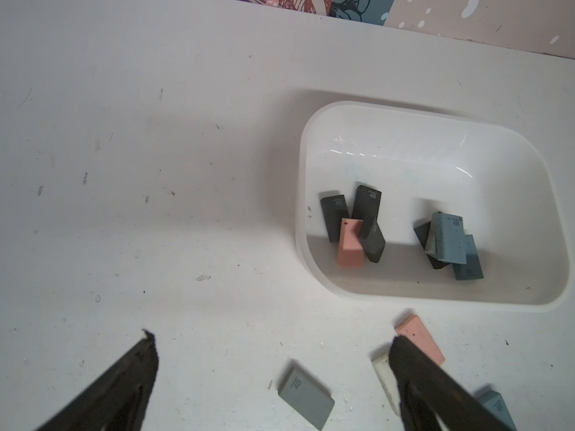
An arm moving in from the image's right side grabs the first object it reaches horizontally. Which is it, the speckled grey eraser seen at (308, 400) or the blue eraser seen at (469, 271)?
the blue eraser
To get closer to the black eraser seen at (335, 210), which way should the gripper slide sideways in the camera's view, left or right?
right
To bring the blue eraser seen at (469, 271) within the gripper's grasp, should the gripper travel toward the camera image's left side?
no
Would a small rightward shift of the gripper, as seen by the wrist camera, take it toward or away from the black eraser seen at (335, 210)?
toward
Scanning the photo from top to bottom, do you reach the speckled grey eraser seen at (308, 400) before the blue eraser seen at (469, 271)?
no
If this image were a map with north pointing down, which of the speckled grey eraser seen at (308, 400) or the blue eraser seen at (469, 271) would lie further north?
the speckled grey eraser
